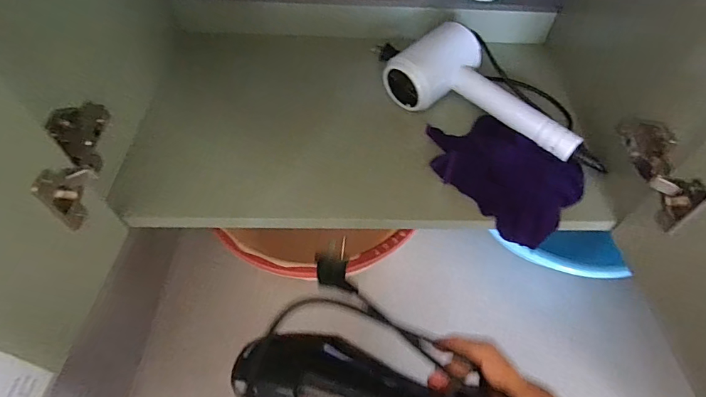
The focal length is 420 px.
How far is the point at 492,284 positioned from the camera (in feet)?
2.25

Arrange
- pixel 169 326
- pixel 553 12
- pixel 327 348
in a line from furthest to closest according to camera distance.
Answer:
pixel 169 326
pixel 553 12
pixel 327 348

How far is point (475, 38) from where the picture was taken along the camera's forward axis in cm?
49.1

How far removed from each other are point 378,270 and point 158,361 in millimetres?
341

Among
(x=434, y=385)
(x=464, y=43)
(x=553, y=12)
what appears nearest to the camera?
(x=434, y=385)

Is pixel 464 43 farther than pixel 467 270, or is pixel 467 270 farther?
pixel 467 270

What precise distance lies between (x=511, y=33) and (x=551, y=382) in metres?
0.54

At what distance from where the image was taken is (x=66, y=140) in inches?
14.57

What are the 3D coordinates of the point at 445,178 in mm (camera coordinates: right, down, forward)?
(102, -22, 445)

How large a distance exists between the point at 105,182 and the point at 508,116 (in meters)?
0.45

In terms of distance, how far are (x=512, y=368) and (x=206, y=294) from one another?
50.2 centimetres

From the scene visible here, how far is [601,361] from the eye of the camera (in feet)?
2.08

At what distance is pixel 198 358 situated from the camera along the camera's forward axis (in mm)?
630

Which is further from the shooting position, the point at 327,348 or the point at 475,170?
the point at 475,170

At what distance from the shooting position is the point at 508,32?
579 millimetres

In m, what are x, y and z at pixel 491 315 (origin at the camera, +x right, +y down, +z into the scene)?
(0.228, 0.191, 0.679)

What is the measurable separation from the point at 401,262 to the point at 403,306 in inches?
2.82

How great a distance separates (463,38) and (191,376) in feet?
1.93

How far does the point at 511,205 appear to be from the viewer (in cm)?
42.3

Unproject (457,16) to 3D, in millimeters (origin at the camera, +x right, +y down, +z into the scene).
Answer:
(152, -264, 577)

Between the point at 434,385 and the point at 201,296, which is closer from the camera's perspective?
the point at 434,385

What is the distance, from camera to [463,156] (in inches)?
17.12

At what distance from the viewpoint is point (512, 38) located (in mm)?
585
